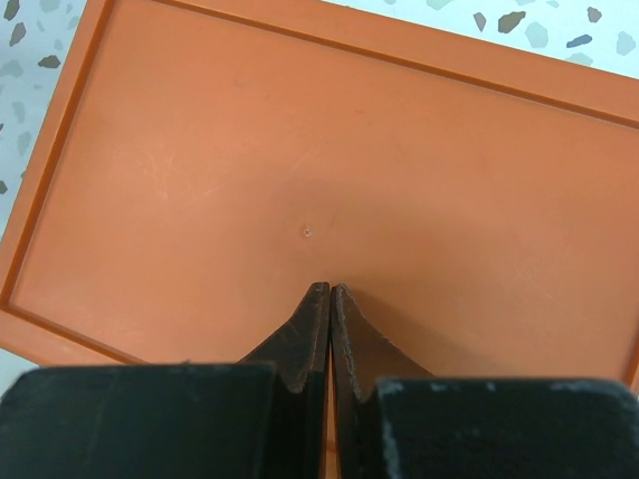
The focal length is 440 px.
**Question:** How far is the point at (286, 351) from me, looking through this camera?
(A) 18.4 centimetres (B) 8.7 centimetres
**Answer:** B

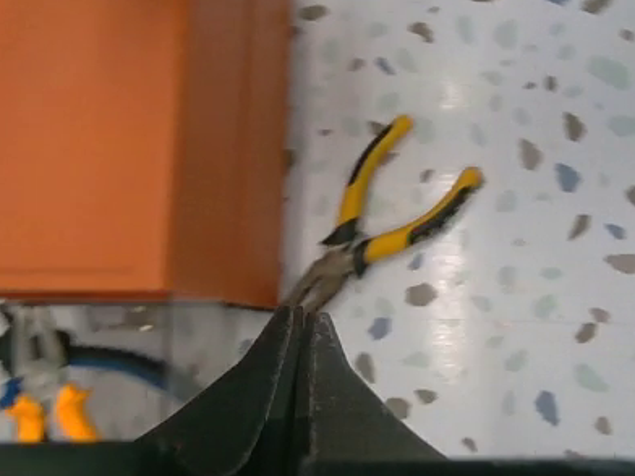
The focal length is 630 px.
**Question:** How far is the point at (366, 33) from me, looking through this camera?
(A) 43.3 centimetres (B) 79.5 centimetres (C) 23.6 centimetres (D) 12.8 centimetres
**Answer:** A

